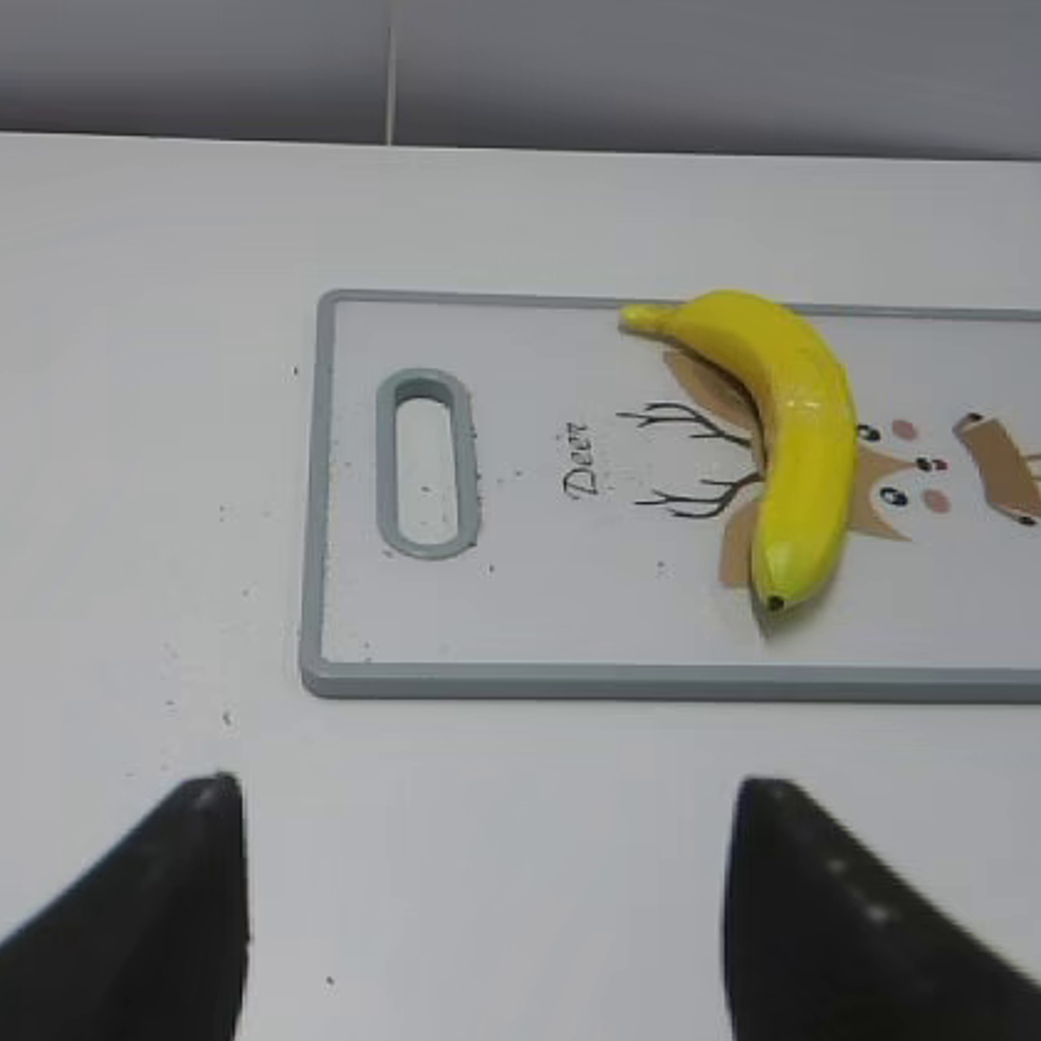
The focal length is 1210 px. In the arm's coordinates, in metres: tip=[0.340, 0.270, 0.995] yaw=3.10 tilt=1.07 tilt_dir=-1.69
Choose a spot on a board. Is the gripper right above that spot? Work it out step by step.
Board: pixel (510, 604)
Where the gripper would land: below the image
Offset right in the image: about 0.049 m
Offset up in the image: about 0.220 m
Image right, in the arm's axes = (cos(yaw), sin(yaw)) = (cos(3.10), sin(3.10)) = (-0.999, 0.042)
Image up, in the arm's axes = (-sin(yaw), cos(yaw)) = (-0.042, -0.999)
Move = offset right * image right + offset up * image up = 0.049 * (-0.999, 0.042) + 0.220 * (-0.042, -0.999) = (-0.058, -0.218) m
New position = tip + move = (0.340, 0.270) + (-0.058, -0.218) = (0.282, 0.052) m
Length of the move = sqrt((-0.058)^2 + (-0.218)^2) = 0.226 m
Lined up (within 0.02 m)? 0.226 >= 0.02, so no
